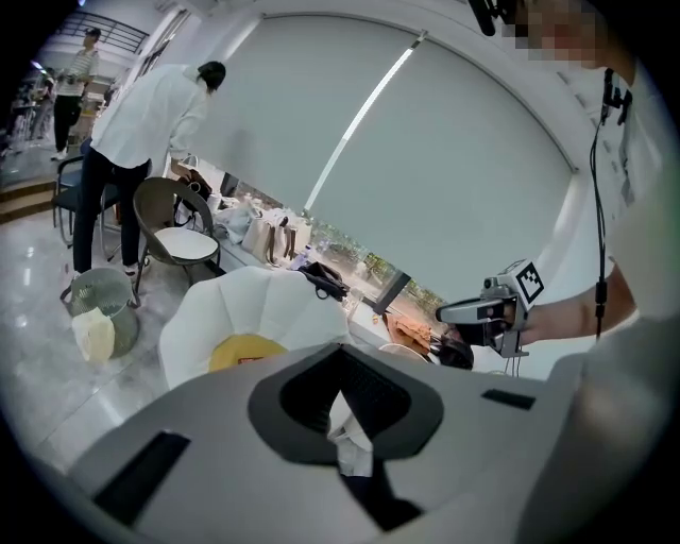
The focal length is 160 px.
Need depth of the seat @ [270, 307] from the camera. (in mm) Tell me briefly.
Looking through the camera, the seat @ [270, 307] is about 761 mm away.

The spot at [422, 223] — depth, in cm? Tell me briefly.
The spot at [422, 223] appears at a camera distance of 93.2 cm.

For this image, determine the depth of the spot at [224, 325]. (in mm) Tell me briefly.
The camera is separated from the spot at [224, 325] by 631 mm.

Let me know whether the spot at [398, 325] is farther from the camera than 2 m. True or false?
False

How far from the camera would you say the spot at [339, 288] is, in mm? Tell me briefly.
Relative to the camera, the spot at [339, 288] sits at a depth of 842 mm.

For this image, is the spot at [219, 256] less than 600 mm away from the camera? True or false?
False

